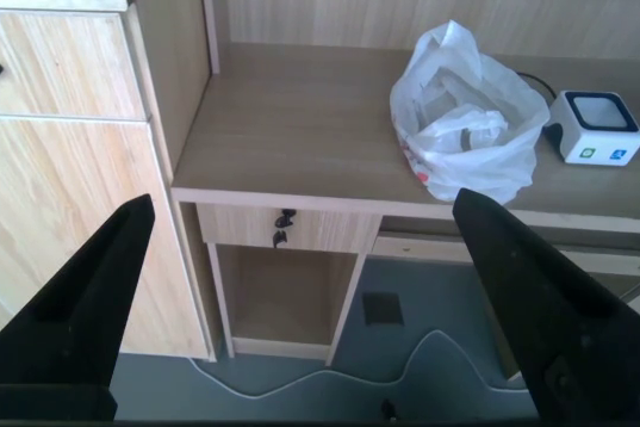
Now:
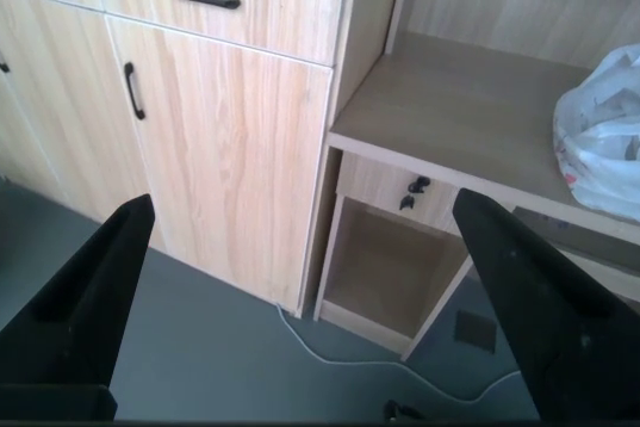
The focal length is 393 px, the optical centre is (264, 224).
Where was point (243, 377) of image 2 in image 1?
out of view
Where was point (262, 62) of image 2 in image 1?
[62, 130]
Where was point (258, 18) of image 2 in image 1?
[33, 83]
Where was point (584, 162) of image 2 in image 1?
[430, 162]
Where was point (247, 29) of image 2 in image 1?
[25, 97]
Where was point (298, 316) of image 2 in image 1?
[213, 360]
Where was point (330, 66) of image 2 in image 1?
[144, 120]
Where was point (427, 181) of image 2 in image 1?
[292, 212]
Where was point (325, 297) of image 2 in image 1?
[234, 335]
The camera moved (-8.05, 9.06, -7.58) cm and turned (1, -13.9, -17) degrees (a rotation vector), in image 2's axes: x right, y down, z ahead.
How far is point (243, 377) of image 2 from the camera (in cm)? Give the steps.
In image 1: out of view, so can't triangulate
Estimated depth ≈ 98.4 cm
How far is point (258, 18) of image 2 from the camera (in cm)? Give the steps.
In image 1: (33, 83)
Lens distortion: small
Corrected for the turn = (33, 83) rotated by (-1, 13.9, 17) degrees = (191, 61)
Parallax in x = 191 - 258 = -67 px
Pixels from centre = 191 - 264 = -73 px
Depth = (focal length * move right - pixels from centre * move ahead) / parallax = (393 * (-8.05) - (-73) * (-7.58)) / (-67) = (-3163.65 - 553.34) / (-67) = -3716.99 / (-67) = 55.5 cm
